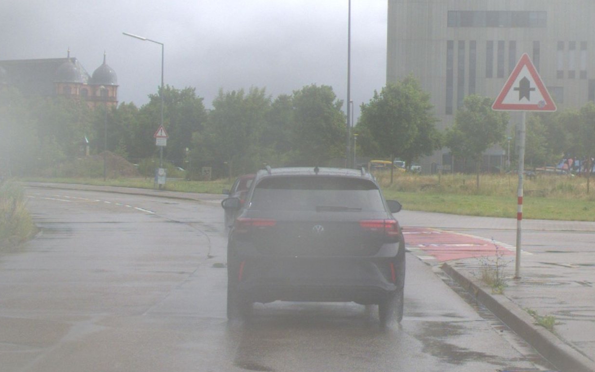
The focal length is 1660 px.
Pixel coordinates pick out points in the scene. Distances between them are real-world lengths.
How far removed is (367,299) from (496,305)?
12.2 feet

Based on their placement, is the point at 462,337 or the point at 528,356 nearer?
the point at 528,356

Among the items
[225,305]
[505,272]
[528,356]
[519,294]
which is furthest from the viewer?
[505,272]

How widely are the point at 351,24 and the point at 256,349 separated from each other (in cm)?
658

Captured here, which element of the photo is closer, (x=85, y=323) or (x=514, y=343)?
(x=514, y=343)

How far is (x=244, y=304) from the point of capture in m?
15.7

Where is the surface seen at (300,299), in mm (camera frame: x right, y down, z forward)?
(27, 1053, 15605)

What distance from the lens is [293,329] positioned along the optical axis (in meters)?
15.6

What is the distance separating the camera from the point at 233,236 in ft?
51.0

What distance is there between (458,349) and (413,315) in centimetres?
52

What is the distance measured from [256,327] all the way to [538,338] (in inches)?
105

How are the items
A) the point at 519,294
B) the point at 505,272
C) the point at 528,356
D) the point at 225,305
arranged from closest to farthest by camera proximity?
1. the point at 528,356
2. the point at 225,305
3. the point at 519,294
4. the point at 505,272

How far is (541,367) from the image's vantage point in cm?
1335

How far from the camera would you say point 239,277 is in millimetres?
15605

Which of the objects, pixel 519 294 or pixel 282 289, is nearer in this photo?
pixel 282 289

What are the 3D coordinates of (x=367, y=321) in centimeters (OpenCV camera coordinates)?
(66, 126, 1555)

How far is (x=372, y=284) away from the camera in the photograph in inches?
614

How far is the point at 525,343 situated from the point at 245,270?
2686mm

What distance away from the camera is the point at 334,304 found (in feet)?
51.2

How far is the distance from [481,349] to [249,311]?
7.28 feet

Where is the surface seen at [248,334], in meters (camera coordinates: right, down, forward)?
(-0.46, 1.38, 15.61)

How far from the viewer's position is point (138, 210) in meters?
15.7

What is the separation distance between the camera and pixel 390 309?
52.5 ft
